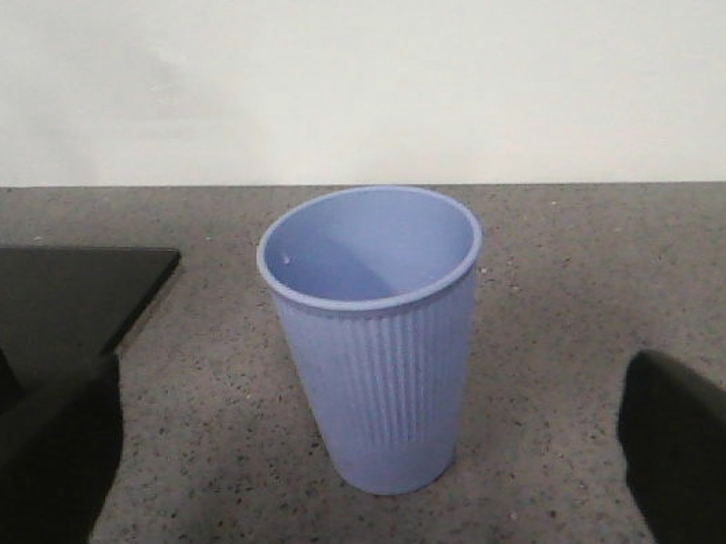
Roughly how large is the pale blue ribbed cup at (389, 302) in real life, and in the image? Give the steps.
True size: about 12.1 cm
Edge pixels: (347, 189), (449, 461)
Apparent size = sqrt((449 - 347)^2 + (461 - 189)^2) = 290 px
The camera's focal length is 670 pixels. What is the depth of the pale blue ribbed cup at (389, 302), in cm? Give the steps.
Distance = focal length * true size / apparent size = 670 * 12.1 / 290 = 28.0 cm
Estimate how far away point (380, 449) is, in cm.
25.6
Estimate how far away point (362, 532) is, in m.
0.263
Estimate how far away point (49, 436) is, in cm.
8.1
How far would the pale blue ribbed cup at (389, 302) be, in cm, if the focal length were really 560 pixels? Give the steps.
Distance = focal length * true size / apparent size = 560 * 12.1 / 290 = 23.4 cm
